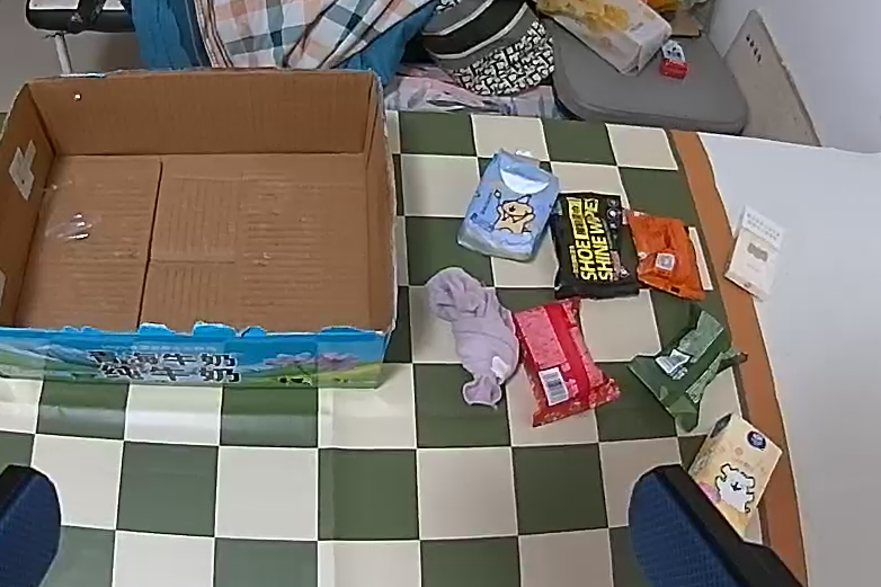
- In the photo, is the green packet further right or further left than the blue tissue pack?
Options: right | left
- right
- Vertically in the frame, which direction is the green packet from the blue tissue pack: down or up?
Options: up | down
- down
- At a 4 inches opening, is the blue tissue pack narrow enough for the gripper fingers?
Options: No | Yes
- Yes
